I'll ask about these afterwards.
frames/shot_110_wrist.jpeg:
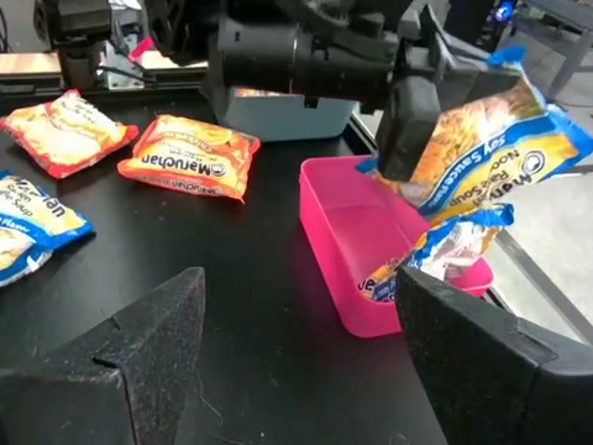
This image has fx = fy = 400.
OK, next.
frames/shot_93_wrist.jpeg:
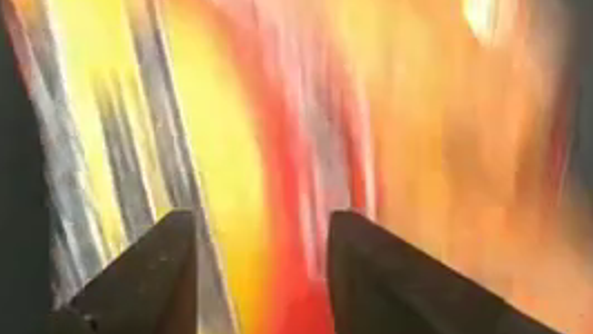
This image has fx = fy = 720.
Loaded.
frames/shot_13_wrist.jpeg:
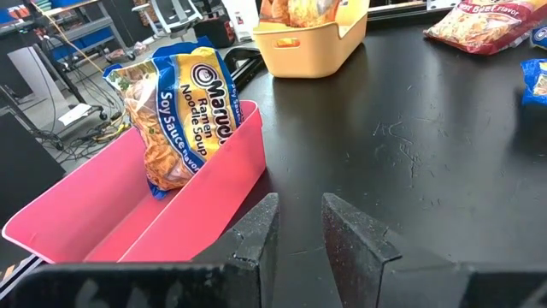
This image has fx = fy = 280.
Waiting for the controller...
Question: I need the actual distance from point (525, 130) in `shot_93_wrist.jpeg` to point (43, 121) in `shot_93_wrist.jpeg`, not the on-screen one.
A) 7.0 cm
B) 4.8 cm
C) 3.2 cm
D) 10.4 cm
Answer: D) 10.4 cm

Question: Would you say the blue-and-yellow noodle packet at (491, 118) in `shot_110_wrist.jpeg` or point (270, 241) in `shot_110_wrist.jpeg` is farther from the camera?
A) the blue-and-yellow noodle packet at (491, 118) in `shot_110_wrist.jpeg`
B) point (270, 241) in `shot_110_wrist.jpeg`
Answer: B) point (270, 241) in `shot_110_wrist.jpeg`

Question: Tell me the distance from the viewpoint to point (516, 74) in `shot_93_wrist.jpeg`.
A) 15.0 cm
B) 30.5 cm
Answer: A) 15.0 cm

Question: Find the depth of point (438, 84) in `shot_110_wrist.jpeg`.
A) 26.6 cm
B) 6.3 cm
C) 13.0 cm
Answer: A) 26.6 cm

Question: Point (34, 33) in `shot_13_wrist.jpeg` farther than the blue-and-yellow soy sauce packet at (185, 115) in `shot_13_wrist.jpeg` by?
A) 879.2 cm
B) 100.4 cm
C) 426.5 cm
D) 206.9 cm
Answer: D) 206.9 cm

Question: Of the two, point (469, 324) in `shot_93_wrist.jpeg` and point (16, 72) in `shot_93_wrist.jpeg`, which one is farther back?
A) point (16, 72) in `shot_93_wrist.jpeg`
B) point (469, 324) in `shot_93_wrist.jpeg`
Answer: A) point (16, 72) in `shot_93_wrist.jpeg`

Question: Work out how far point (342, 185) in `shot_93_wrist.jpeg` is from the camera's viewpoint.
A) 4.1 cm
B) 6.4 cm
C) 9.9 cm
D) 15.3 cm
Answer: D) 15.3 cm

